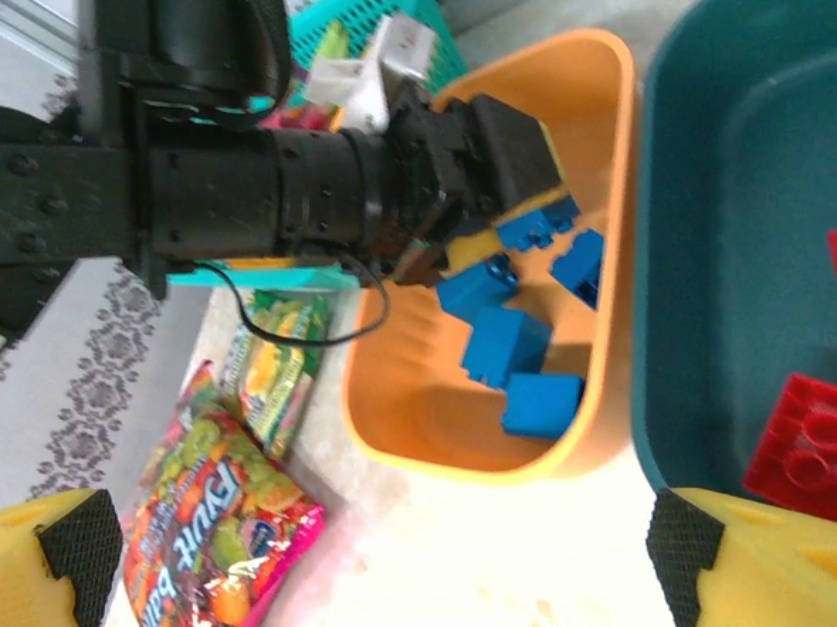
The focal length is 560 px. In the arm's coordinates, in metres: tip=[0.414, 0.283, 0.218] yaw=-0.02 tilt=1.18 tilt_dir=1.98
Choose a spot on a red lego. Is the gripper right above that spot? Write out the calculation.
Red lego: pixel (802, 443)
Going straight down, the gripper lands at: (760, 587)
Gap right in the image ~ 0.035 m
Gap up in the image ~ 0.045 m
Image right, in the arm's axes = (cos(yaw), sin(yaw)) = (cos(-0.02), sin(-0.02)) = (1.000, -0.020)
Image up, in the arm's axes = (-sin(yaw), cos(yaw)) = (0.020, 1.000)
Move = gap right * image right + gap up * image up = 0.035 * (1.000, -0.020) + 0.045 * (0.020, 1.000) = (0.036, 0.044) m
Goal = tip + move = (0.414, 0.283) + (0.036, 0.044) = (0.450, 0.327) m
Distance to move = sqrt(0.036**2 + 0.044**2) = 0.057 m
Lined up (within 0.02 m)? 0.057 >= 0.02, so no
